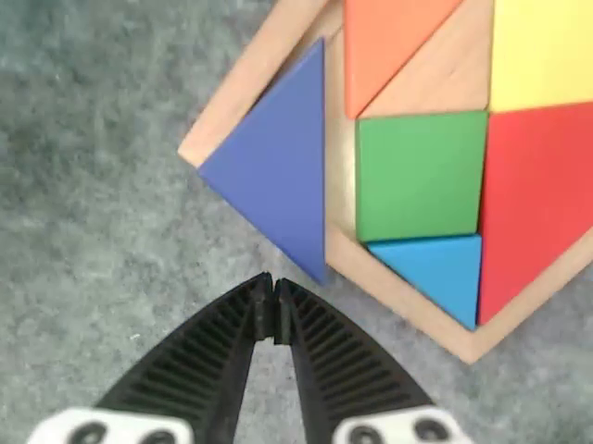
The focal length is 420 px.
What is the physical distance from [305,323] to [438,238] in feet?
0.17

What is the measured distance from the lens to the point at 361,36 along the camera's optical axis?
4.31 inches

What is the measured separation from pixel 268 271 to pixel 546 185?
89 millimetres

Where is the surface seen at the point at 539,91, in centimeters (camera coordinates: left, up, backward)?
(-6.8, 3.4, -11.5)

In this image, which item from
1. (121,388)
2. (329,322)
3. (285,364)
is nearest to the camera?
(121,388)

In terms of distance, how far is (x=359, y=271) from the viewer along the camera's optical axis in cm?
13.3

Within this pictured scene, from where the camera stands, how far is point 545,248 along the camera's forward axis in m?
0.13

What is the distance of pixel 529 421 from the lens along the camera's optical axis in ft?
0.54

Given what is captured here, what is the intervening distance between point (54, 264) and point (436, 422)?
12.6 centimetres

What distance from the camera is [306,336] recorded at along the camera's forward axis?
0.334ft

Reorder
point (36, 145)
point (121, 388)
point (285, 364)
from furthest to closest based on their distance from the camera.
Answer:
point (285, 364), point (36, 145), point (121, 388)

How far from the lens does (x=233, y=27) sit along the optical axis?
11.8 cm

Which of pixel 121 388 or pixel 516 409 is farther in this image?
pixel 516 409

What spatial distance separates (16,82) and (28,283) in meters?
0.07

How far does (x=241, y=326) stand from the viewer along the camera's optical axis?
105 mm

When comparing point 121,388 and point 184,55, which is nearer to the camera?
point 121,388

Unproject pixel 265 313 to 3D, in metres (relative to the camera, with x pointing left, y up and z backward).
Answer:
(0.007, -0.026, -0.115)

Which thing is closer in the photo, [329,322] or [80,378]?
[329,322]

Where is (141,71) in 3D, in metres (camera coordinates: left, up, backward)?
(0.043, 0.042, -0.122)

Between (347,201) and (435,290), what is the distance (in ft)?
0.13

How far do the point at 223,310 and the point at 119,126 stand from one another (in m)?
0.06

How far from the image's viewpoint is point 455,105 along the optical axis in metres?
0.12

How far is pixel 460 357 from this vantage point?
0.14 meters
